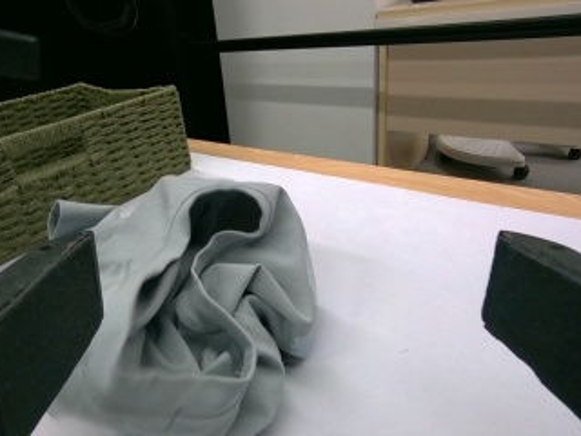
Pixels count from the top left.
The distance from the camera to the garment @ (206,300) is 20.4 cm.
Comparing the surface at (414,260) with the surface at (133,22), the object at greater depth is the surface at (133,22).
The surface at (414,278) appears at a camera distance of 31.5 cm.
